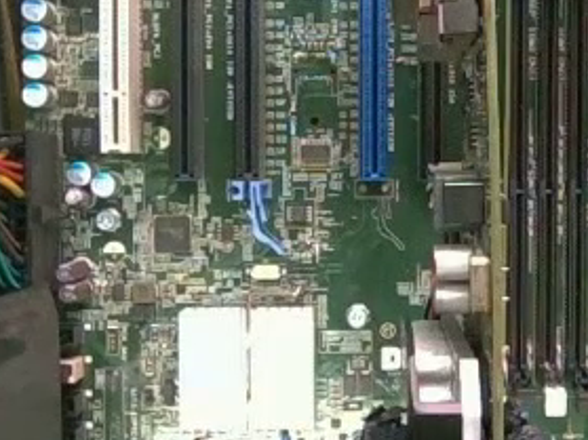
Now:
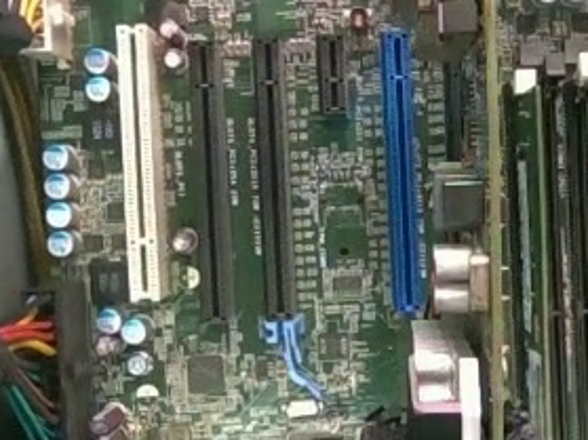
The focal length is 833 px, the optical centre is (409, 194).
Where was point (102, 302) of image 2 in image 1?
[73, 155]
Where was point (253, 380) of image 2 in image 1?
[219, 242]
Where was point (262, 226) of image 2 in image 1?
[234, 91]
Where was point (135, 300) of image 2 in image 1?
[106, 151]
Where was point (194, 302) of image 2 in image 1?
[164, 162]
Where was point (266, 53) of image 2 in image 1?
out of view
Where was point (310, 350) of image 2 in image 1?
[276, 216]
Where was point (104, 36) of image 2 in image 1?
out of view
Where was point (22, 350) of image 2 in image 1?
out of view
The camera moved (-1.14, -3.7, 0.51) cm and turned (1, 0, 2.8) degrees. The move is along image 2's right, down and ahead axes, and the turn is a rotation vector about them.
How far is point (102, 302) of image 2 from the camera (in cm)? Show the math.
Match in image 1: (73, 155)
Lens distortion: small
Corrected for the turn = (73, 155) rotated by (-1, 0, -2.8) degrees = (72, 186)
Shift in y = 186 - 302 = -116 px
Pixels from centre = 186 - 194 = -8 px
Depth = (focal length * move down - pixels from centre * move ahead) / shift = (833 * (-3.7) - (-8) * 0.51) / (-116) = (-3082.1 - (-4.08)) / (-116) = -3078.02 / (-116) = 26.5 cm
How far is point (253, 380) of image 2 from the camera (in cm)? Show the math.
Match in image 1: (219, 242)
Lens distortion: small
Corrected for the turn = (219, 242) rotated by (-1, 0, -2.8) degrees = (222, 266)
Shift in y = 266 - 380 = -114 px
Pixels from centre = 266 - 194 = 72 px
Depth = (focal length * move down - pixels from centre * move ahead) / shift = (833 * (-3.7) - 72 * 0.51) / (-114) = (-3082.1 - 36.72) / (-114) = -3118.82 / (-114) = 27.4 cm
